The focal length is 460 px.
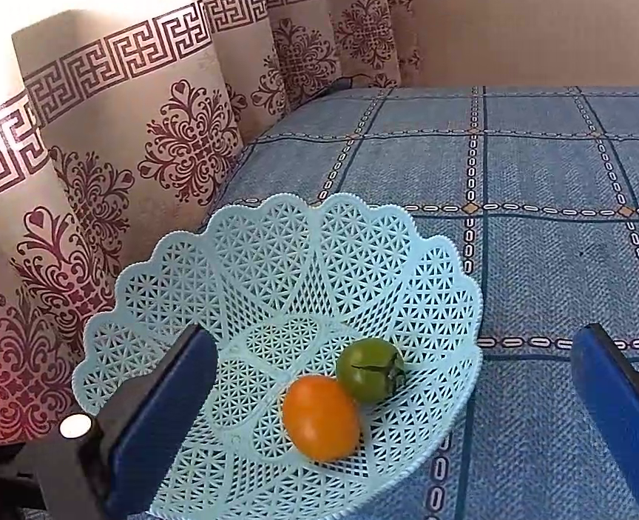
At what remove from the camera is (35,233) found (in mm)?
260

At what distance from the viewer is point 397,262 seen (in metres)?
0.271

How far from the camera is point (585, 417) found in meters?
0.196

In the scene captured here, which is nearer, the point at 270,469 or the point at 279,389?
the point at 270,469

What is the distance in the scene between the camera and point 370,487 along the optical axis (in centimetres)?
16.8

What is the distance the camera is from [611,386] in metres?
0.083

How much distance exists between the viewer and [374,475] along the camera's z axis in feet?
0.588

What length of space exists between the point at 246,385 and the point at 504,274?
177 millimetres

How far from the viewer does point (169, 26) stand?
37.8 centimetres

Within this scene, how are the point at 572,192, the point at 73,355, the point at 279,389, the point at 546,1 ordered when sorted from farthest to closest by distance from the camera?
the point at 546,1, the point at 572,192, the point at 73,355, the point at 279,389

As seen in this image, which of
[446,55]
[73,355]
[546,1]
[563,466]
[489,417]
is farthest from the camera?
[446,55]

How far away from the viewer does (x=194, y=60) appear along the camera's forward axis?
1.351ft

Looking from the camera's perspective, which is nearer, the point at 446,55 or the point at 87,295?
the point at 87,295

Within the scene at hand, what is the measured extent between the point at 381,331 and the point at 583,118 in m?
0.347

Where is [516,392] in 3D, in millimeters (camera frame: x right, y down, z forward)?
(100, 72, 216)

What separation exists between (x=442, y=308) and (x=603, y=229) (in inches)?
6.40

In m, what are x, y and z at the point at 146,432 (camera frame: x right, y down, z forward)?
(-0.035, 0.035, 0.082)

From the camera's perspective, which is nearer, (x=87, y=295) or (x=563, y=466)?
(x=563, y=466)

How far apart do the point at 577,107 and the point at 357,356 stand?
1.350 feet

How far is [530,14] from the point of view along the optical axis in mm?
922

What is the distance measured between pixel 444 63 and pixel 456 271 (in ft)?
3.433

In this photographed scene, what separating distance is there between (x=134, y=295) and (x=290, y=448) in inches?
5.25

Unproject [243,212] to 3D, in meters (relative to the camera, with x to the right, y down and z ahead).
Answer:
(-0.052, -0.031, 0.306)
